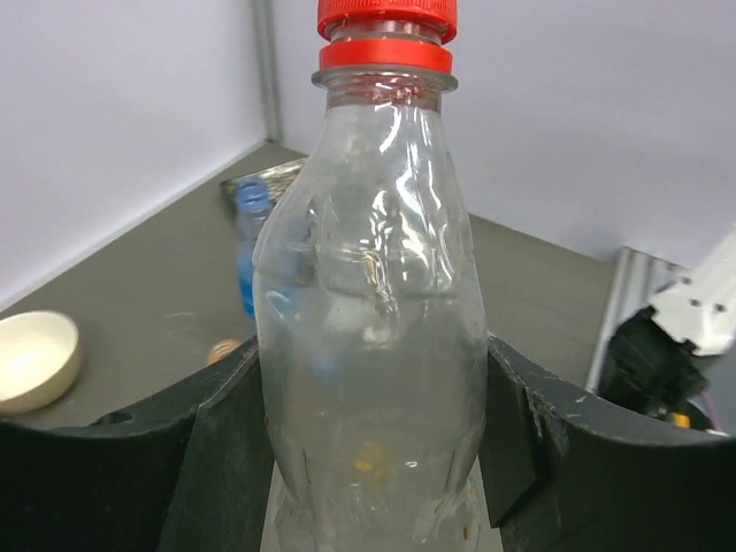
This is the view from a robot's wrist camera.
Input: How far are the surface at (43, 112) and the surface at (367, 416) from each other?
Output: 690 mm
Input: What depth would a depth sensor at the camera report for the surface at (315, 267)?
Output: 90 mm
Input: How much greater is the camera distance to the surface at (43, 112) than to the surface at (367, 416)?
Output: 484 mm
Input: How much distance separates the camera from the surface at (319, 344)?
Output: 91 mm
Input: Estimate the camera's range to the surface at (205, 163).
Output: 854 mm
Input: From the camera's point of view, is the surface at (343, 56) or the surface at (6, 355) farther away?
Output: the surface at (6, 355)
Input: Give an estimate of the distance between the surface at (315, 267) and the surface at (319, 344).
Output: 16 mm
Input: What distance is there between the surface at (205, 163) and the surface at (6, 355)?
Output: 476 mm
